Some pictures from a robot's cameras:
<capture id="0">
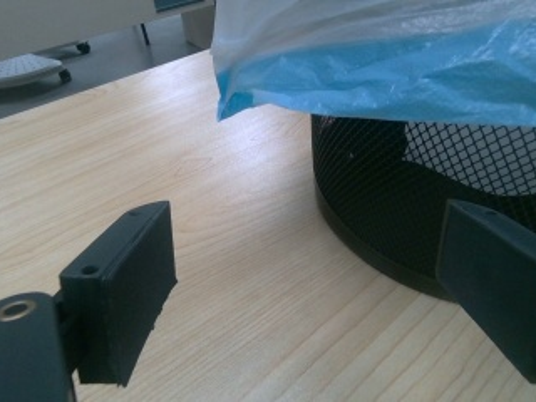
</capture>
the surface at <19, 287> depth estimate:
0.203 m
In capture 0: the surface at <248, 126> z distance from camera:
0.312 m
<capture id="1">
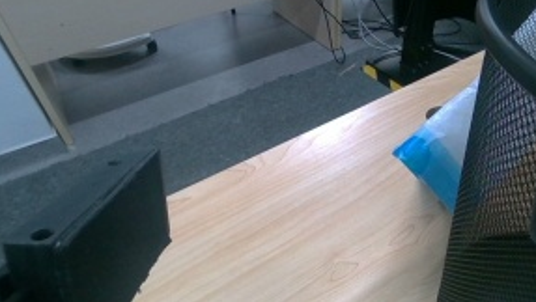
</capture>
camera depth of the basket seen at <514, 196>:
0.166 m
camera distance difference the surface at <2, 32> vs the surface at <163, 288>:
0.827 m
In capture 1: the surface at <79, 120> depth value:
1.609 m
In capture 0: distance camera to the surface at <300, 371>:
0.166 m
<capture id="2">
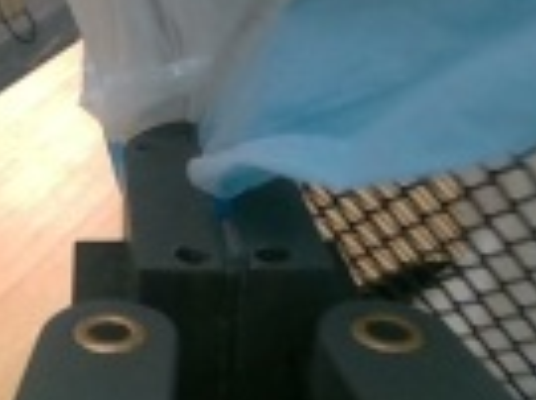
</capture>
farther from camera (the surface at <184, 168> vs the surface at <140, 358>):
the surface at <184, 168>
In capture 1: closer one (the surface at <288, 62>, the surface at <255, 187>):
the surface at <255, 187>
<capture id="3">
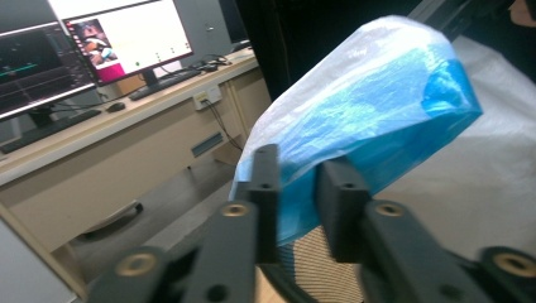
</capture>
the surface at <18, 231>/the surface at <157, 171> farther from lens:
the surface at <157, 171>
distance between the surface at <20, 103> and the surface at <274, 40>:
1.277 m
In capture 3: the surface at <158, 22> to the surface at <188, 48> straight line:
0.233 m
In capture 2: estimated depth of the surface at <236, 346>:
0.084 m
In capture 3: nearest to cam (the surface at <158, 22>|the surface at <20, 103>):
the surface at <20, 103>
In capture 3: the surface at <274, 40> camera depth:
1.406 m
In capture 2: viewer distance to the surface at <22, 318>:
0.357 m
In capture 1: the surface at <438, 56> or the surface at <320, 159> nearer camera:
the surface at <320, 159>
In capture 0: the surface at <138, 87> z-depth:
0.373 m
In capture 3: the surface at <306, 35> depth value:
1.458 m
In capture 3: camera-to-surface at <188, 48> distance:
1.798 m
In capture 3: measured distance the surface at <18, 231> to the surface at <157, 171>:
0.584 m
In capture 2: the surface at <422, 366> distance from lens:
0.071 m
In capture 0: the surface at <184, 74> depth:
0.390 m
